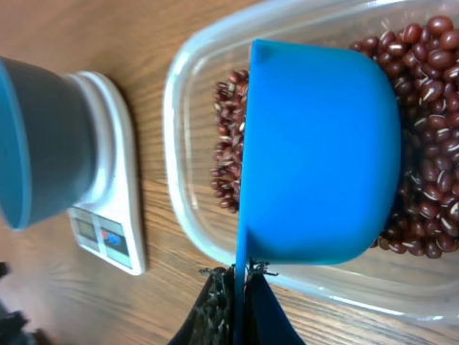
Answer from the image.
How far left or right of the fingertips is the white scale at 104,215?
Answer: 16.0 centimeters to the left
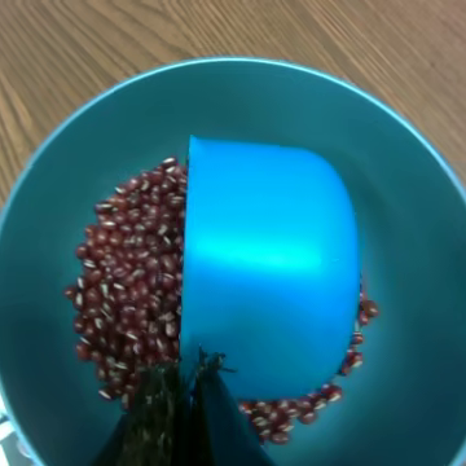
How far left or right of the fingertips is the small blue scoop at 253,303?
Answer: 1.4 centimeters to the right
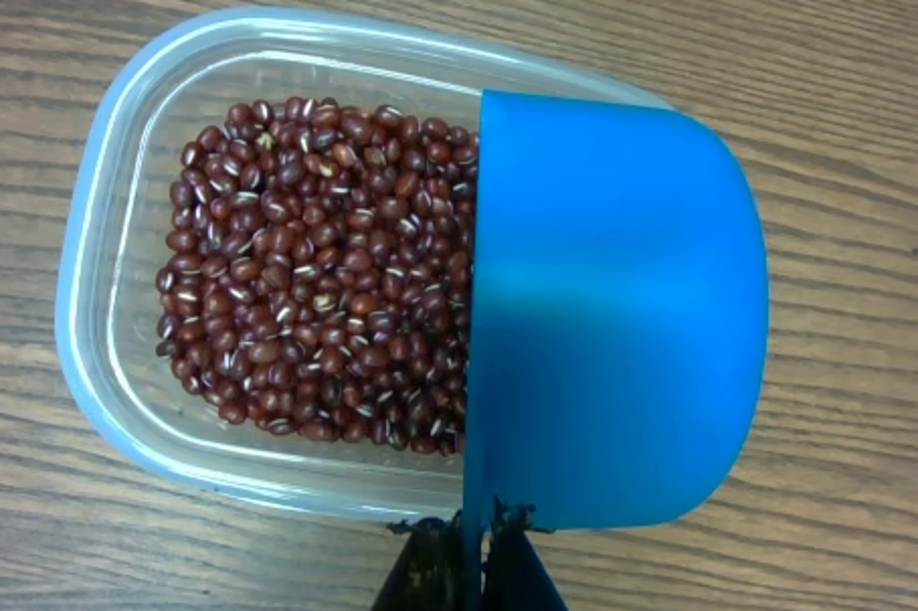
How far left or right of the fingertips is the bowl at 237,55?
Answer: 6.0 centimeters to the left
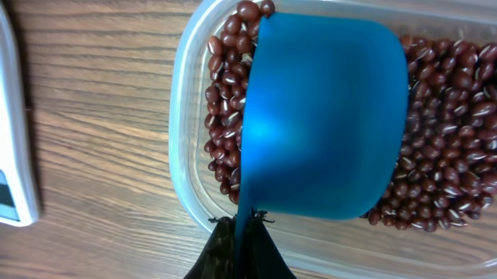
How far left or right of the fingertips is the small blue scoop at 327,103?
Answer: 3.2 centimeters to the right
